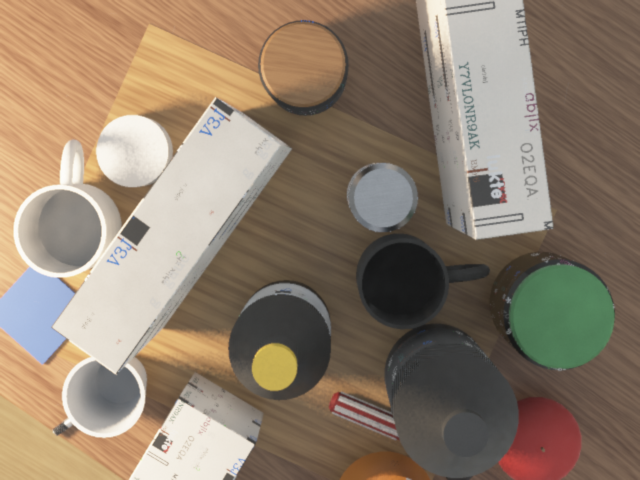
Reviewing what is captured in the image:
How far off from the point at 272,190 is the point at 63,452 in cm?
90.0

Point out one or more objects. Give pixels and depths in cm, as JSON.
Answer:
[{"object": "tile", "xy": [35, 312], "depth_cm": 140.5}]

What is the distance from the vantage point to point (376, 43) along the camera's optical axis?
1.398m

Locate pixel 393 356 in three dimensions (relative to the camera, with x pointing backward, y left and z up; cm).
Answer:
(-135.6, -6.0, -9.5)

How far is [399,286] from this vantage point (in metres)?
1.402

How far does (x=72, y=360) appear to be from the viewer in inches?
55.54

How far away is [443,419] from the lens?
3.668 ft

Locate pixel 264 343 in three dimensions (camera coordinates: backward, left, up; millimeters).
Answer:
(-1145, 38, -72)

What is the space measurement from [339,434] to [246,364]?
24.5 centimetres

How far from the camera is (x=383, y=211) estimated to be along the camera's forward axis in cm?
126.9

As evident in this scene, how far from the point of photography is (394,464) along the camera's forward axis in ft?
4.423

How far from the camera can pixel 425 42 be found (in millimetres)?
1348

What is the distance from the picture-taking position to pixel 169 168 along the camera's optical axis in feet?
3.603

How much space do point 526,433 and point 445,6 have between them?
0.401 metres

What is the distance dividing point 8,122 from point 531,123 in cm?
49.8

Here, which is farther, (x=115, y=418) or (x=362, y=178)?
(x=115, y=418)

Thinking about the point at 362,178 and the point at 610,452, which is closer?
the point at 362,178
